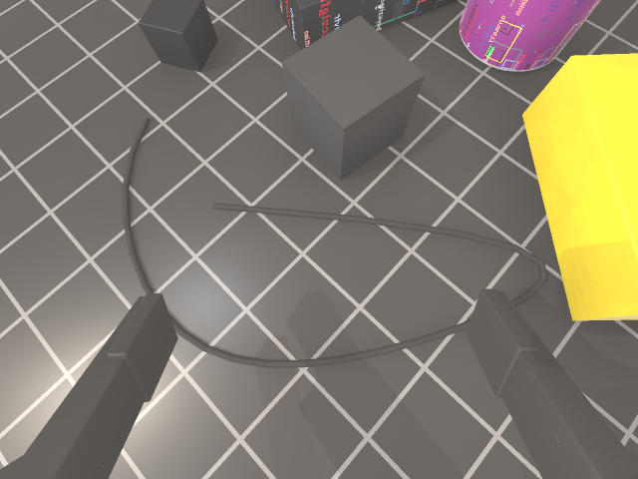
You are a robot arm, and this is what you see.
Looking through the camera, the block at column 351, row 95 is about 14.8 centimetres away.
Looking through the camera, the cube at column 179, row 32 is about 18.8 centimetres away.
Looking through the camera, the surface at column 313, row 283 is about 17.0 centimetres away.
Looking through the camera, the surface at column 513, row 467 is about 14.3 centimetres away.
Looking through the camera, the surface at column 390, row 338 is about 16.1 centimetres away.
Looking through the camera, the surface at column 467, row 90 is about 20.5 centimetres away.
